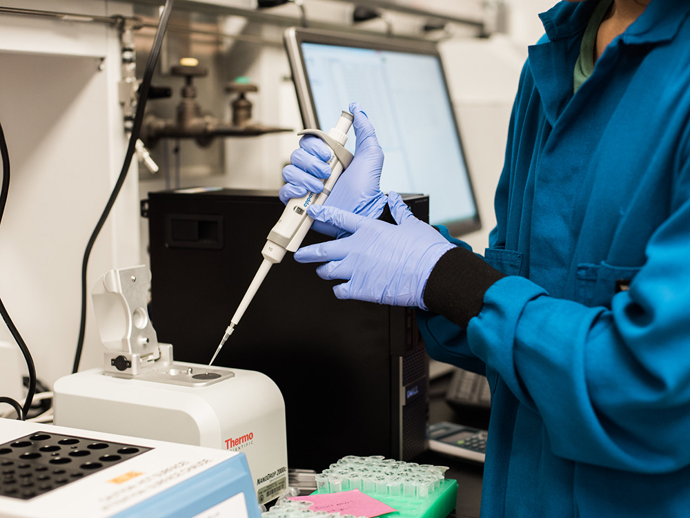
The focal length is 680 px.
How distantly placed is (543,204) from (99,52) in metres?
0.79

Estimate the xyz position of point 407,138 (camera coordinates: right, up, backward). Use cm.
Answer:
(15, 29, -165)

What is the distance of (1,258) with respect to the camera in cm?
126

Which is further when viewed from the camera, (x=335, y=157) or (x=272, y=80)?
(x=272, y=80)

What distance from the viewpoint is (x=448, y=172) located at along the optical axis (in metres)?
1.81

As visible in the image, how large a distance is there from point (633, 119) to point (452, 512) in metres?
0.56

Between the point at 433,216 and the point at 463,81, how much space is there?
0.75 m

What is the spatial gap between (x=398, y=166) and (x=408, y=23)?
2.74ft

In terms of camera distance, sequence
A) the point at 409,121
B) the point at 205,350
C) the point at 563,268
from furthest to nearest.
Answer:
1. the point at 409,121
2. the point at 205,350
3. the point at 563,268

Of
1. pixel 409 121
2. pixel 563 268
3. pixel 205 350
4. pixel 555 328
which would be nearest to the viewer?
pixel 555 328

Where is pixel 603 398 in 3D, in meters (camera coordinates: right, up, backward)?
(0.24, -0.13, -0.63)

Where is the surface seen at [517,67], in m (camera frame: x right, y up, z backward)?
(0.58, 0.65, -2.29)

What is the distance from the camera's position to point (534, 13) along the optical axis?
2.59m

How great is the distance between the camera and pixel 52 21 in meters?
1.06

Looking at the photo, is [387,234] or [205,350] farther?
[205,350]

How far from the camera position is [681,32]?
69 centimetres

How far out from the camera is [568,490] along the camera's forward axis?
744 millimetres

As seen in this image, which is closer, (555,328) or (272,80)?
(555,328)

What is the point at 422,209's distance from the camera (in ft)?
3.34

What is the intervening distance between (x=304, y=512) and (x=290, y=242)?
319 mm

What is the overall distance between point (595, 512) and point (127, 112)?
953 mm

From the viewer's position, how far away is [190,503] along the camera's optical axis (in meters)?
0.59

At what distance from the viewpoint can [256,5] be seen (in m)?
1.57
